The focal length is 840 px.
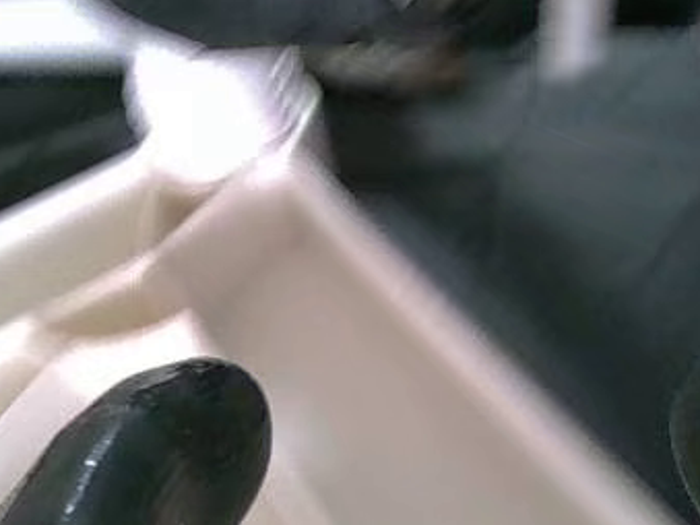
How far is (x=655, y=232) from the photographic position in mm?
316

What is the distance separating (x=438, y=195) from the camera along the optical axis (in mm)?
351

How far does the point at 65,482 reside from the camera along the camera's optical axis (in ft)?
0.22

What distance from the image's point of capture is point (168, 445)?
2.98 inches

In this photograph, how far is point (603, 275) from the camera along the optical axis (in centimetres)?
30.6

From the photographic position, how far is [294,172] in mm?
287

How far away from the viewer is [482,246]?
327 millimetres

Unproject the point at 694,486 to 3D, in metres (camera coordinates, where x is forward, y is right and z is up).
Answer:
(0.094, 0.040, -0.026)

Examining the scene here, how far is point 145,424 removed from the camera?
75 mm

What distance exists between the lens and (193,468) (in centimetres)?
7.9
